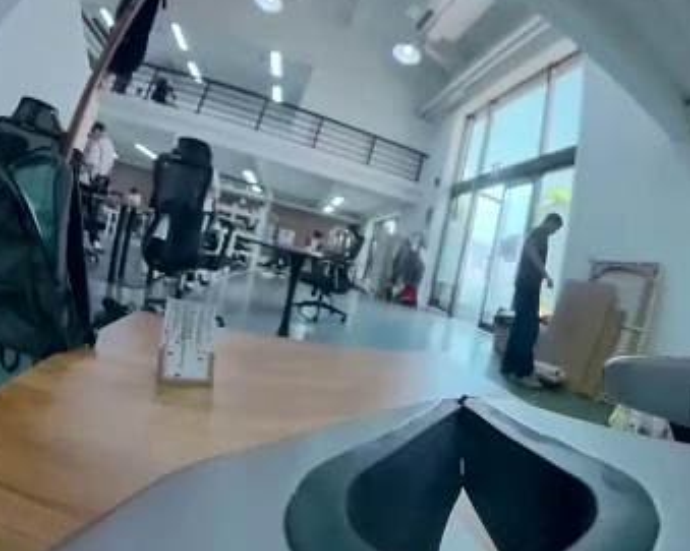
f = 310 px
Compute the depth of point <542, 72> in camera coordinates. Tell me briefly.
Roughly 358 centimetres from the viewpoint.
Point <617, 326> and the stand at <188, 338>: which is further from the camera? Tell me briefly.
point <617, 326>
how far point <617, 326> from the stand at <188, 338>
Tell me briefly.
About 279 centimetres apart.
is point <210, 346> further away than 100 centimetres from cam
no
